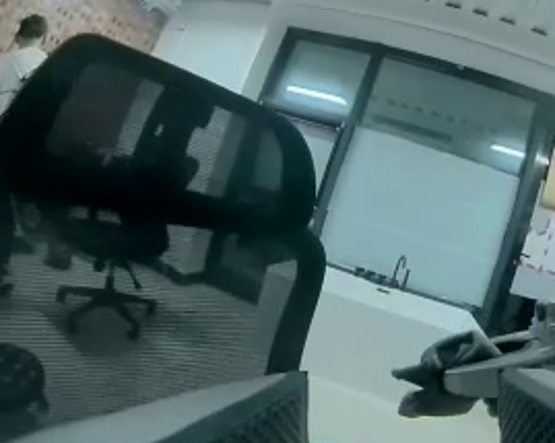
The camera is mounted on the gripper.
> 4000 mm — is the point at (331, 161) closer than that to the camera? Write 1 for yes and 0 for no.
1
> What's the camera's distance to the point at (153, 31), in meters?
3.373 m
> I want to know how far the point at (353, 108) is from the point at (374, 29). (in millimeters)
754 mm
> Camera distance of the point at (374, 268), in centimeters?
261.6 cm
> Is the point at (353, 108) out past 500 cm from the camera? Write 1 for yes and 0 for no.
0
